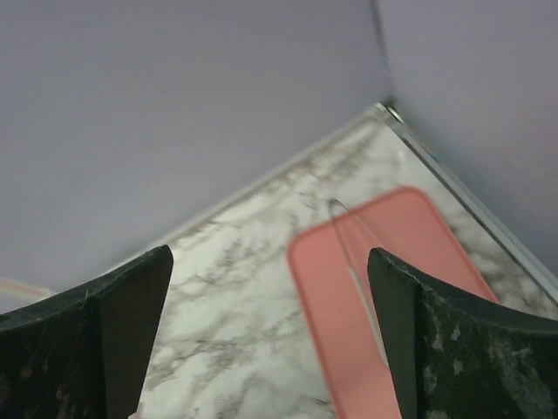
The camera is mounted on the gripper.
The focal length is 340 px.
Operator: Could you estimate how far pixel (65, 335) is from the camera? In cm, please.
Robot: about 7.9 cm
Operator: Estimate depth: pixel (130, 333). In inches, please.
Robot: about 4.4 in
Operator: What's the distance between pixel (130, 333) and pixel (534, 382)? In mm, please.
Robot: about 108 mm
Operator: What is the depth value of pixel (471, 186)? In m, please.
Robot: about 0.491 m
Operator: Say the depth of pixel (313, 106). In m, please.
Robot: about 0.569 m
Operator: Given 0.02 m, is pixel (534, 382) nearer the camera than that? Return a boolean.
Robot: false
